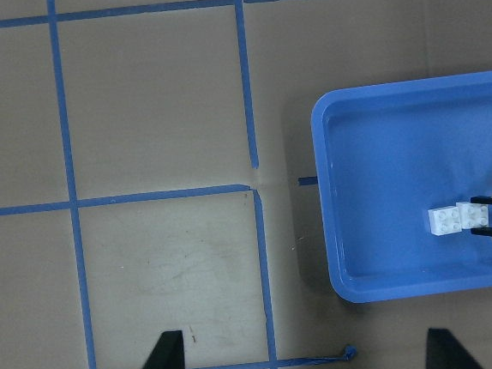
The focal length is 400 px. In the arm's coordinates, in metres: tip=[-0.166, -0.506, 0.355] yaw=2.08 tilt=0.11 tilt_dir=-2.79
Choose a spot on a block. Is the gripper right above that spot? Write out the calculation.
Block: pixel (444, 219)
Where the gripper would land: (283, 233)
Error right in the picture ≈ 0.204 m
Error up in the picture ≈ 0.017 m
Picture right, in the arm's axes = (cos(yaw), sin(yaw)) = (cos(2.08), sin(2.08)) = (-0.487, 0.873)
Picture up, in the arm's axes = (-sin(yaw), cos(yaw)) = (-0.873, -0.487)
Move = error right · picture right + error up · picture up = 0.204 · (-0.487, 0.873) + 0.017 · (-0.873, -0.487) = (-0.114, 0.170) m
New position = tip + move = (-0.166, -0.506) + (-0.114, 0.170) = (-0.280, -0.336) m
Distance to move = √((-0.114)² + 0.170²) = 0.205 m
Lined up (within 0.02 m)? 0.205 ≥ 0.02, so no
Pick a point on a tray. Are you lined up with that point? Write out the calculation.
Tray: pixel (406, 148)
Where the gripper would land: (283, 233)
Error right in the picture ≈ 0.164 m
Error up in the picture ≈ 0.109 m
Picture right, in the arm's axes = (cos(yaw), sin(yaw)) = (cos(2.08), sin(2.08)) = (-0.487, 0.873)
Picture up, in the arm's axes = (-sin(yaw), cos(yaw)) = (-0.873, -0.487)
Move = error right · picture right + error up · picture up = 0.164 · (-0.487, 0.873) + 0.109 · (-0.873, -0.487) = (-0.175, 0.090) m
New position = tip + move = (-0.166, -0.506) + (-0.175, 0.090) = (-0.341, -0.416) m
Distance to move = √((-0.175)² + 0.090²) = 0.197 m
Lined up (within 0.02 m)? 0.197 ≥ 0.02, so no
